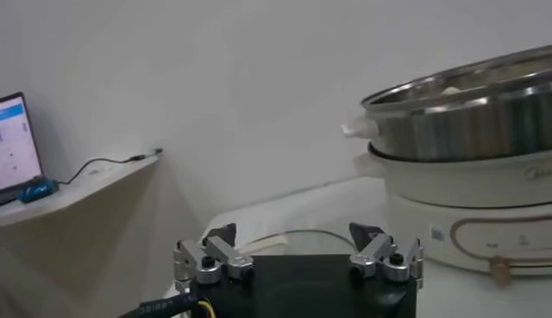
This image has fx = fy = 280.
Not the pixel distance, the real one: how far is pixel (x=304, y=140) from pixel (x=197, y=80)? Round it.

about 12 inches

what depth is pixel (x=251, y=231) at
Round it.

about 25 inches

Which is farther away in this picture, pixel (x=87, y=276) or pixel (x=188, y=89)?

pixel (x=87, y=276)

From the camera, how far is pixel (x=196, y=153)? Round it.

about 31 inches

the depth at pixel (x=304, y=140)? Round it.

about 29 inches

What's the straight distance from pixel (x=251, y=231) over to pixel (x=253, y=44)? Round it.

about 17 inches

What's the depth of pixel (x=197, y=80) in this frame? Round it.

about 29 inches

